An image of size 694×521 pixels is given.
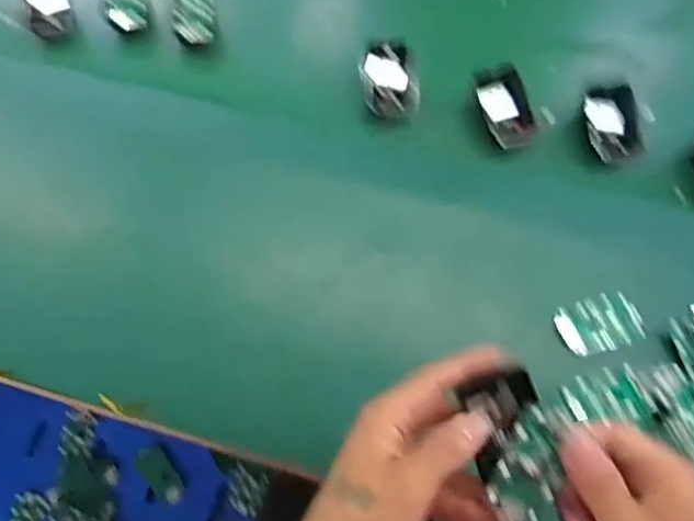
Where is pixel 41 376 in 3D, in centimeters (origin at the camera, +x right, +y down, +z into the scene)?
(-31.3, 11.8, 62.0)

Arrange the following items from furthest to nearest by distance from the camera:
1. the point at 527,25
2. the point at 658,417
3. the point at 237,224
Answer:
the point at 527,25 → the point at 237,224 → the point at 658,417

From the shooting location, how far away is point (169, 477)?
0.666 metres

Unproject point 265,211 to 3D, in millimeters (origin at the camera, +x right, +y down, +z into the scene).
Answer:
(-95, -57, 718)

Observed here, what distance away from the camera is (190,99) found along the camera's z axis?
68.3cm

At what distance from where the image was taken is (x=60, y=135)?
2.087 feet

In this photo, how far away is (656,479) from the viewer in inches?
13.98

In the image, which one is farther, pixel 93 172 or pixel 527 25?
pixel 527 25

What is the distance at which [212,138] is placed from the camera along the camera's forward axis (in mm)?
696

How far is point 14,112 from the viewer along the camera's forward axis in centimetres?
60.7

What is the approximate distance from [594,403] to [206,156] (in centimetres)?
45.3

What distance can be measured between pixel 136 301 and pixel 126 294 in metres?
0.013

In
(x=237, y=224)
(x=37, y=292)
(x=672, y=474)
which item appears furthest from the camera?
(x=237, y=224)

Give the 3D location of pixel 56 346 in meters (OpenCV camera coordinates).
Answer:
(-0.304, 0.089, 0.635)

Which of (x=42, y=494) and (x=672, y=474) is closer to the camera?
(x=672, y=474)

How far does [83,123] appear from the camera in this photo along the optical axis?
0.646 meters

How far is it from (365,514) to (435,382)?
0.279 ft

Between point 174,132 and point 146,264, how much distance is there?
0.151 meters

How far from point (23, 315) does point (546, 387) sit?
0.491m

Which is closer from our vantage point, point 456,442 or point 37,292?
point 456,442

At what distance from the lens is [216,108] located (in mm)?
691

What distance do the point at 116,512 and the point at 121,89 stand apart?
450mm

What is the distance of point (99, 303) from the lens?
66.5 centimetres
